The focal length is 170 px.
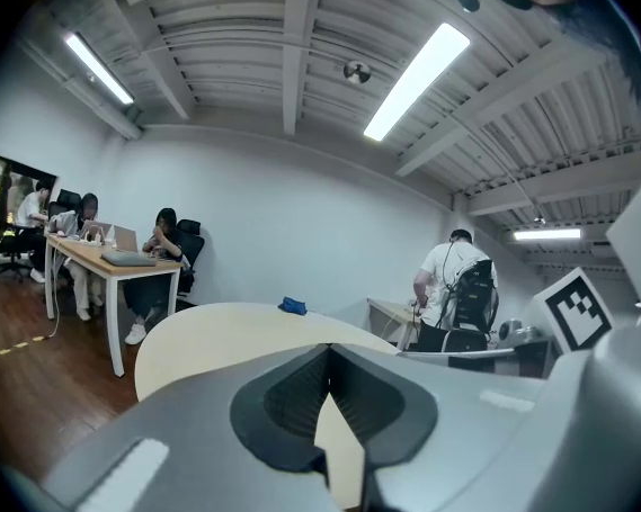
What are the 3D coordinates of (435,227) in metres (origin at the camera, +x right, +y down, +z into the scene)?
(1.833, -0.470, 2.379)

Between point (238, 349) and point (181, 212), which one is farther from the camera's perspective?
point (181, 212)

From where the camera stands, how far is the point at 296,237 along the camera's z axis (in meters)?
2.034

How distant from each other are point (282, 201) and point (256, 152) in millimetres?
755

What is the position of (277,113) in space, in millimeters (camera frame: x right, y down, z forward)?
(-582, -1884, 1850)

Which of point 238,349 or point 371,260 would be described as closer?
point 238,349

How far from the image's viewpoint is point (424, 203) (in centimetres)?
233.7

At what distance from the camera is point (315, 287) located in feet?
6.829

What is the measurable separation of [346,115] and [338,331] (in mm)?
2250

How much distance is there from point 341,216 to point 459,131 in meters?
1.589

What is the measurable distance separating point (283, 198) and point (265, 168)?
0.463 metres

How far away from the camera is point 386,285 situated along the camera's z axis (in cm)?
223.6

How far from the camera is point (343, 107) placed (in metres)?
1.583

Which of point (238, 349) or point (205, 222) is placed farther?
point (205, 222)

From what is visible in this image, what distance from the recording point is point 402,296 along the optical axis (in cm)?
228.1

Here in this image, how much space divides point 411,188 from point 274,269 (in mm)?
2234

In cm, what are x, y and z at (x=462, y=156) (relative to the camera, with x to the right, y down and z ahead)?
(183.9, -133.8, 164.4)

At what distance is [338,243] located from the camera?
211.5cm

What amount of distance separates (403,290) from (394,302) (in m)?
0.217

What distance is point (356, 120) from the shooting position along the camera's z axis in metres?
1.737

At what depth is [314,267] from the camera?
2074 mm
